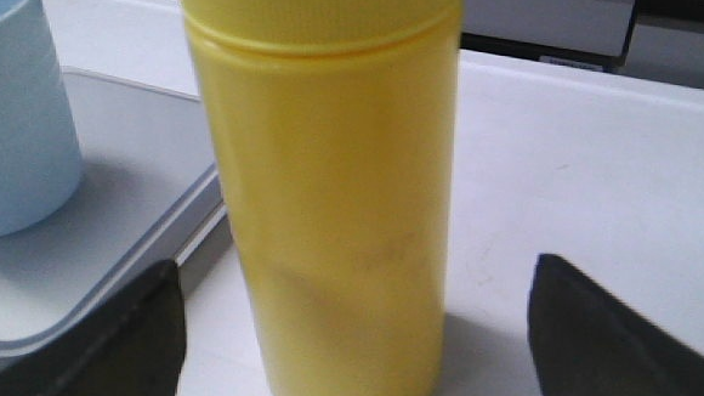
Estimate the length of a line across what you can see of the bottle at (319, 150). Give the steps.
True size: about 5.8 cm
Opposite edges: (215, 150), (450, 150)
Size in the image = 450 - 215 = 235 px
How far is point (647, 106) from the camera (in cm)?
34.2
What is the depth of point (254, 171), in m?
0.13
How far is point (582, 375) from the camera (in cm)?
9.3
